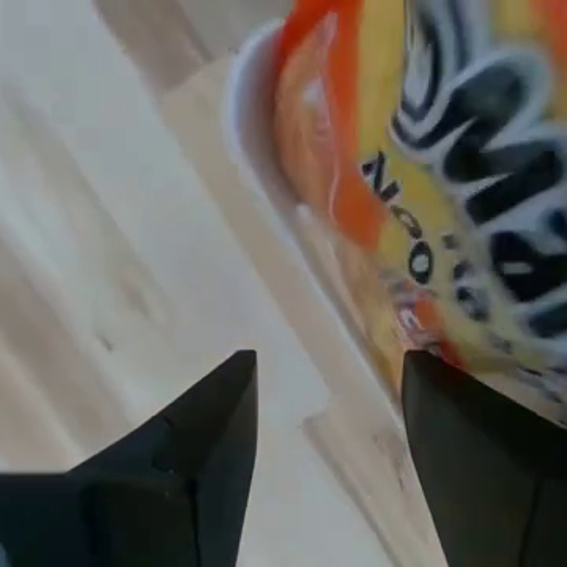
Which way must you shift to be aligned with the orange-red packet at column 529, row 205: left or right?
Right.
